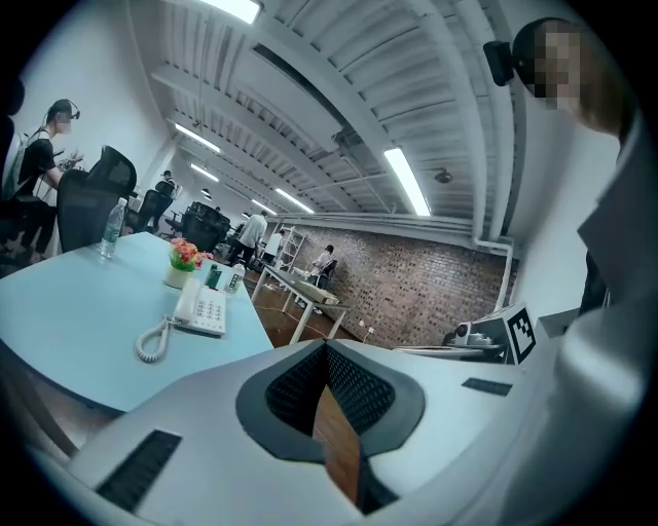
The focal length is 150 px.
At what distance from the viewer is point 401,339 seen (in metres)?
2.428

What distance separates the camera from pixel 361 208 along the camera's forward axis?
405.5 cm

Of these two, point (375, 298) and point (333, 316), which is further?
point (333, 316)

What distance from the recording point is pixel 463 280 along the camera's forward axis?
208.9 centimetres

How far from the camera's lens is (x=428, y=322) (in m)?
2.256

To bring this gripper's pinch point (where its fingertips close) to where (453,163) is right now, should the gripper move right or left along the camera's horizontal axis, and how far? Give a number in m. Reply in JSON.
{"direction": "right", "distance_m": 1.686}

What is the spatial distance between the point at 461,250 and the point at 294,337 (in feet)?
9.779

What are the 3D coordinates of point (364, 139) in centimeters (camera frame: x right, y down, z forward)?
(45.5, -146.8, 157.8)

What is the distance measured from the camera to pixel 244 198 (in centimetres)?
490.6

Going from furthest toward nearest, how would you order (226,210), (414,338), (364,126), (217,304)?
(226,210)
(414,338)
(364,126)
(217,304)

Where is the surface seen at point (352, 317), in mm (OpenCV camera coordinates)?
(551, 1257, 3253)

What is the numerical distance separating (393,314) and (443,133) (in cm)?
290.4

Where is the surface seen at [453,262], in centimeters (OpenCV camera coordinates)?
(222.0, 3.6, 228.7)

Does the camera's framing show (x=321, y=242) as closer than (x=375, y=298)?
No

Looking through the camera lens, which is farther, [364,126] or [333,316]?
[333,316]

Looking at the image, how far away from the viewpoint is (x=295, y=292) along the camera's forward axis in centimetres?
170.2

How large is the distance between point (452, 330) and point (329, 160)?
3665 mm

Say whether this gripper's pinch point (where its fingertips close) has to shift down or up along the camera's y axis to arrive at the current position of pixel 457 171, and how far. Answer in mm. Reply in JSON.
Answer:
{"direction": "up", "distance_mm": 1289}

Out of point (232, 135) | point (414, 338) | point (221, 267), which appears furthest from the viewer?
point (232, 135)

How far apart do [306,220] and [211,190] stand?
3460 mm

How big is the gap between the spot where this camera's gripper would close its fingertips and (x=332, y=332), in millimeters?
2162

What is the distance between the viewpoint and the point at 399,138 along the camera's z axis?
1.628m

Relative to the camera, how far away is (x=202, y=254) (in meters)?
0.527

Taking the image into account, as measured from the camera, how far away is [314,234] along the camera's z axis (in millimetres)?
5396

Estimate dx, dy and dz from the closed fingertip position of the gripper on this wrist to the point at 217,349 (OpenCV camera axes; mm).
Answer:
(-306, 192, 230)

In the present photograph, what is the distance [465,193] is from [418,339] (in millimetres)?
2492

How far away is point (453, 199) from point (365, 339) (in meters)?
3.041
